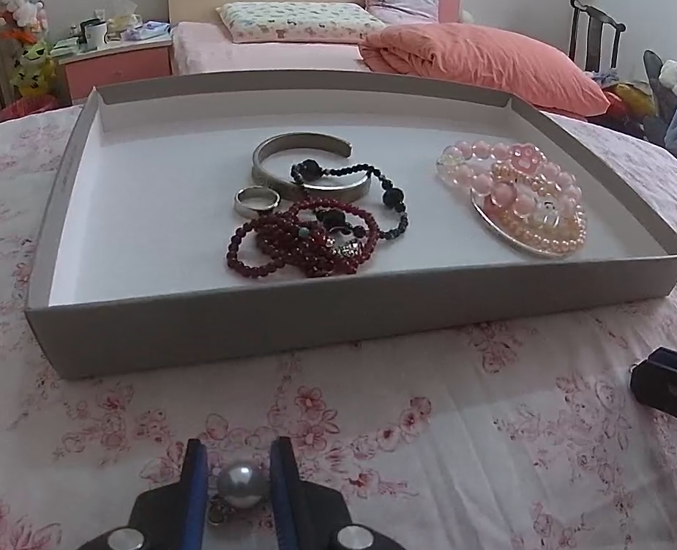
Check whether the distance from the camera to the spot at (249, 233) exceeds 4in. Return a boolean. True
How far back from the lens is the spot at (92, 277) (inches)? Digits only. 6.3
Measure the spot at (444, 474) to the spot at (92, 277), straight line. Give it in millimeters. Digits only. 149
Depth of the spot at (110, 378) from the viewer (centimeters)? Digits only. 13.0
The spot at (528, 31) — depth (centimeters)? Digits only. 239.9
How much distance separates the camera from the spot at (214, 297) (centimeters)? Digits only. 12.0
